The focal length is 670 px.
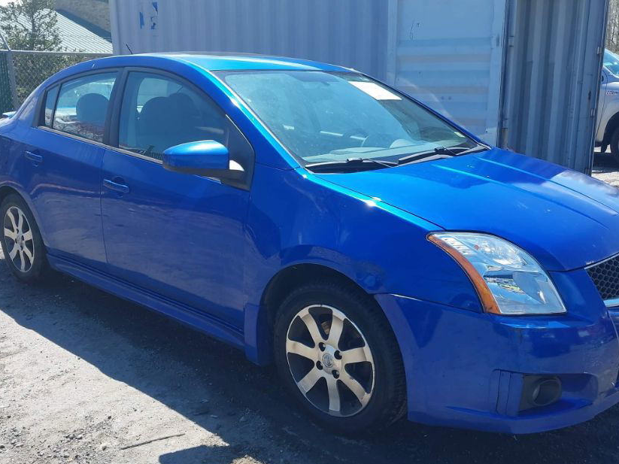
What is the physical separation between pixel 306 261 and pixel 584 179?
65.7 inches

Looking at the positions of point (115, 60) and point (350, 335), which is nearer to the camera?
point (350, 335)

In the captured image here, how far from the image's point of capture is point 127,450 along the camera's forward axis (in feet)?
9.76

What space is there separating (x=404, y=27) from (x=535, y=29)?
5.97 feet

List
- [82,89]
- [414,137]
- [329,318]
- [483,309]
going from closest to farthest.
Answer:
[483,309] < [329,318] < [414,137] < [82,89]

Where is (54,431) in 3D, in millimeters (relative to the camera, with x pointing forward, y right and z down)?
(3138, -1180, 923)

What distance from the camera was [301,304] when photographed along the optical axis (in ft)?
9.82

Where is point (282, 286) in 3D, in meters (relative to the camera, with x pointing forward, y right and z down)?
(3.14, -0.13, 0.25)

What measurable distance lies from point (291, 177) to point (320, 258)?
0.44m

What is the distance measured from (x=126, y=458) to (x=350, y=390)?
3.31 feet

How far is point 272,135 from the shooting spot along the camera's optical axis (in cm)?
327

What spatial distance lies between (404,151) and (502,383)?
1465 millimetres

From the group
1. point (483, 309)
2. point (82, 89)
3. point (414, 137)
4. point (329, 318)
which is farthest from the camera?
point (82, 89)

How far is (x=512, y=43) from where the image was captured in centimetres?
588

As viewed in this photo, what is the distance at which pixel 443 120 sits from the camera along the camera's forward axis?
4.27 metres

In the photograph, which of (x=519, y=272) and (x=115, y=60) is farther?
(x=115, y=60)

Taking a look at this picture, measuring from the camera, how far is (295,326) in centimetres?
306

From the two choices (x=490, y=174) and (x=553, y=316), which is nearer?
(x=553, y=316)

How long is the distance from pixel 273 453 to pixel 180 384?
85 centimetres

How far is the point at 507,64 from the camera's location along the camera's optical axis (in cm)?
592

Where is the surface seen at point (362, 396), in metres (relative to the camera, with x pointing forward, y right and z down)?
(2.87, 0.23, 0.70)

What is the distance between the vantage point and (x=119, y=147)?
399 centimetres

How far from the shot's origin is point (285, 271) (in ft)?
10.0
